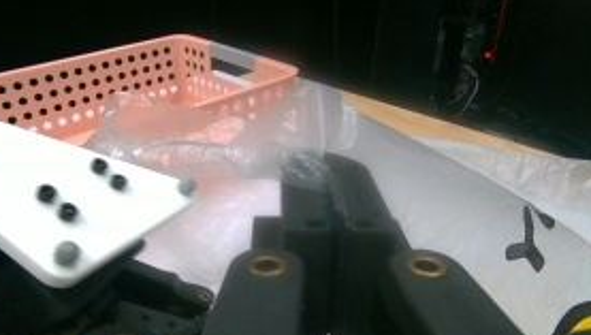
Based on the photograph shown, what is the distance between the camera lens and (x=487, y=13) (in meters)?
1.879

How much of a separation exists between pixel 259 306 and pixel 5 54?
1154 mm

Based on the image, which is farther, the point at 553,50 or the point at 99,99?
the point at 553,50

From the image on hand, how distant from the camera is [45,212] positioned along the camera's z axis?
106 millimetres

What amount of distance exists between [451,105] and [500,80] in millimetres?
248

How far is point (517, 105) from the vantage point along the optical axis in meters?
1.897

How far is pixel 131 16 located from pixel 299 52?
0.527m

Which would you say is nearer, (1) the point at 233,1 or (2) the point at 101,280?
(2) the point at 101,280

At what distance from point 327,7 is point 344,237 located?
1493mm

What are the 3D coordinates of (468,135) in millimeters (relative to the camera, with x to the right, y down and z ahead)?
(184, -34, 500)

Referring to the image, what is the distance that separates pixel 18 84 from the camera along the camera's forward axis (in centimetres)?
44.7

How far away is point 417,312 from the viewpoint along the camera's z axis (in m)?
0.063

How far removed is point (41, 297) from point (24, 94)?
14.96 inches

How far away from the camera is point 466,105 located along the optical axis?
188.3cm

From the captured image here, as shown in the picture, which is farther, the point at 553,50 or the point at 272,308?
the point at 553,50

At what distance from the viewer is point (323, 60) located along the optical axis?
1.546 metres

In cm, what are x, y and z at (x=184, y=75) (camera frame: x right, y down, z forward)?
(-13.2, -10.9, 55.2)

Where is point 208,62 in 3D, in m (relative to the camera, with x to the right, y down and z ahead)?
(-0.097, -0.116, 0.514)

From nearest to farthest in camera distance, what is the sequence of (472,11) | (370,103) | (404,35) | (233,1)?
1. (370,103)
2. (233,1)
3. (404,35)
4. (472,11)

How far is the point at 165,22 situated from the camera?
128.9 cm

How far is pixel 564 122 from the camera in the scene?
1709mm

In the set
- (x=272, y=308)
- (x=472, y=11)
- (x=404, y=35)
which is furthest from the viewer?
(x=472, y=11)

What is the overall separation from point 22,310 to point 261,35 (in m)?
1.439
